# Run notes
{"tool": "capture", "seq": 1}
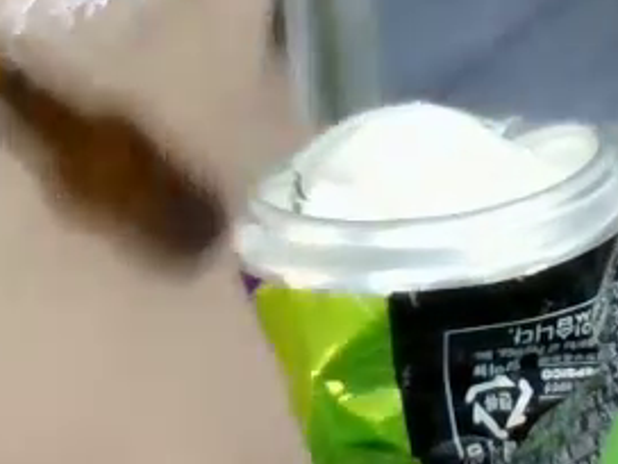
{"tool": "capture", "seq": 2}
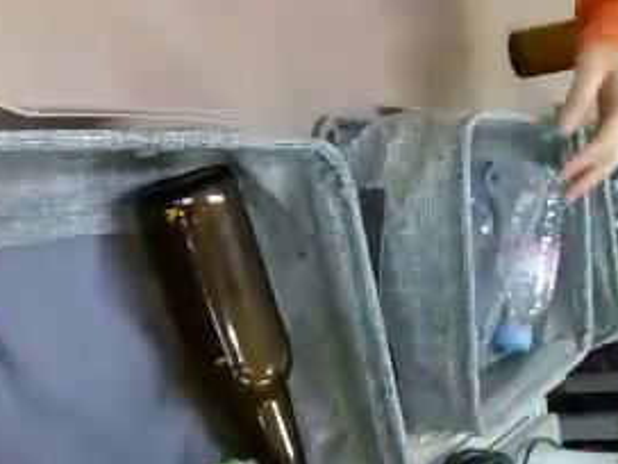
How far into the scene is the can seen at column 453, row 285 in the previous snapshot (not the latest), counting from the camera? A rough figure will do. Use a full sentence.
Measured from the camera, the can seen at column 453, row 285 in the previous snapshot (not the latest) is 0.10 m away.
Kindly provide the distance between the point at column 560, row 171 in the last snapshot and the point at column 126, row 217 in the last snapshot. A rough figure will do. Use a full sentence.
The distance separating the point at column 560, row 171 in the last snapshot and the point at column 126, row 217 in the last snapshot is roughly 0.46 m.
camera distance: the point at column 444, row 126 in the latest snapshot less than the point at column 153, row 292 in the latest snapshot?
No.
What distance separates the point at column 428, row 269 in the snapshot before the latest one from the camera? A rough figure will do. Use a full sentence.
The z-distance from the camera to the point at column 428, row 269 in the snapshot before the latest one is 0.10 m.
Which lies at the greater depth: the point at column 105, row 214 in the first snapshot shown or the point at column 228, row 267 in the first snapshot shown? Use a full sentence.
Seen from the camera, of the point at column 105, row 214 in the first snapshot shown and the point at column 228, row 267 in the first snapshot shown the further one is the point at column 228, row 267 in the first snapshot shown.
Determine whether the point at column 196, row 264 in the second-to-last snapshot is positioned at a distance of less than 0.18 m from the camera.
No.
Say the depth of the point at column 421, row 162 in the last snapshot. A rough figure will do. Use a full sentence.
The estimated depth of the point at column 421, row 162 in the last snapshot from the camera is 0.51 m.
